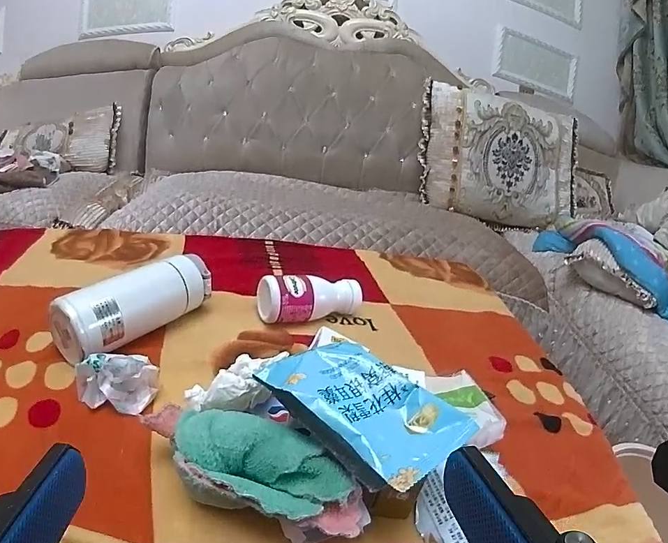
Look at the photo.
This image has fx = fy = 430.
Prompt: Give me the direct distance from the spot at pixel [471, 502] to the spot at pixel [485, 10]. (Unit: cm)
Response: 222.2 centimetres

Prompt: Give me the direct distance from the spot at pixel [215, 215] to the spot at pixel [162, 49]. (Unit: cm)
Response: 103.2 centimetres

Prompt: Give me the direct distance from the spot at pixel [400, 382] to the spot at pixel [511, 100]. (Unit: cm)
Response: 166.5 centimetres

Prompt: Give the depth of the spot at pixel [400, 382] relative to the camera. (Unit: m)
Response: 0.248 metres

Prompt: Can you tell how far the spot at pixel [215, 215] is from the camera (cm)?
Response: 118.0 centimetres

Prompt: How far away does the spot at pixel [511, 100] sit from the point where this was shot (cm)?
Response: 155.3 centimetres

